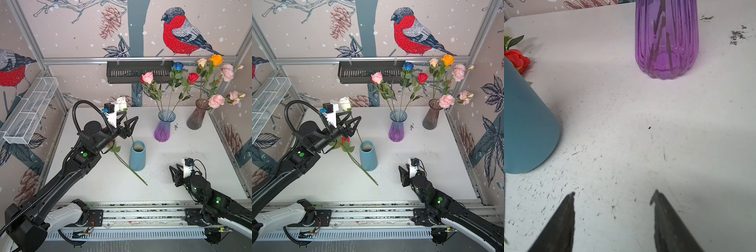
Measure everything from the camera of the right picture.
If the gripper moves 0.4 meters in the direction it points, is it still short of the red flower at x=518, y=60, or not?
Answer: No.
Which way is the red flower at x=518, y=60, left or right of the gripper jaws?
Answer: Left.
